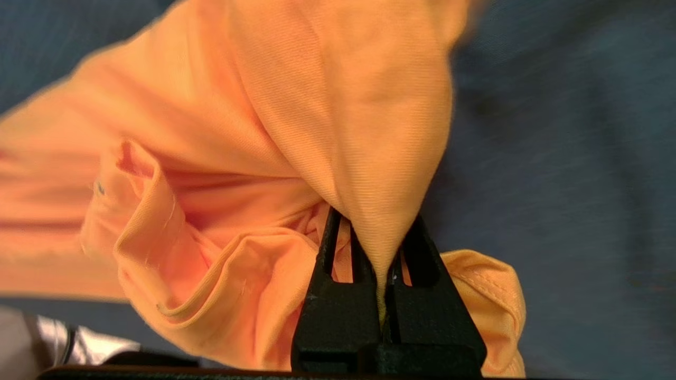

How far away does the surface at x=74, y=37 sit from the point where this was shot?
15.5 cm
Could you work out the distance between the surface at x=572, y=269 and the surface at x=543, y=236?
1.8 cm
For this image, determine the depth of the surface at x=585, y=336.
13.7 cm
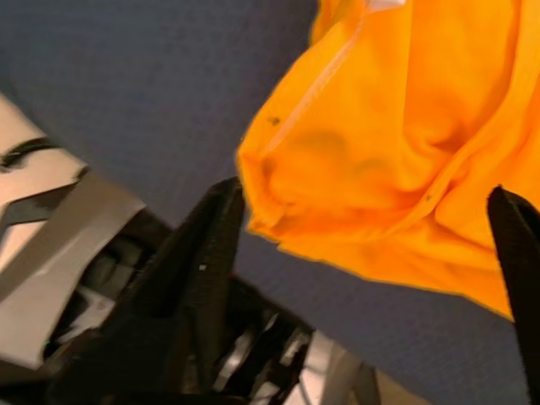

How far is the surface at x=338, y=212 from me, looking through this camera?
18.9 cm
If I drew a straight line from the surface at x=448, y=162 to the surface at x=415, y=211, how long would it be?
2.4 cm
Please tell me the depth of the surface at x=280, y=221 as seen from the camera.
20.1 cm
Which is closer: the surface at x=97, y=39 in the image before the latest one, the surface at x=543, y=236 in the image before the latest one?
The surface at x=543, y=236 in the image before the latest one
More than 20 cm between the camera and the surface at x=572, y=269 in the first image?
No
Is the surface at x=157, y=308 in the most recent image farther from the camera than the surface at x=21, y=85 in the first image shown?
No
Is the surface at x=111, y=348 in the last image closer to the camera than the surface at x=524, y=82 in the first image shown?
Yes
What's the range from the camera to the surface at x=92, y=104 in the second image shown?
23.3 cm
